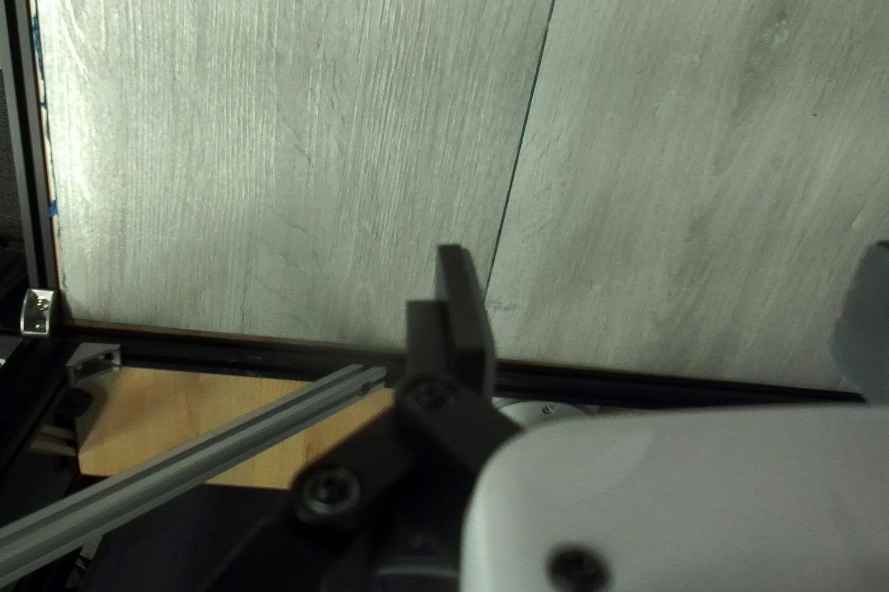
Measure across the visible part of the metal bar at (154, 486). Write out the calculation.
Physical size ~ 2.5 cm
Endpoints: (143, 463), (162, 503)
Size in the image = sqrt((162 - 143)**2 + (503 - 463)**2) = 44 px
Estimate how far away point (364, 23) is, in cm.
39.4
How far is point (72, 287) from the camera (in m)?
0.471
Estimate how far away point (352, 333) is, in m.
0.496
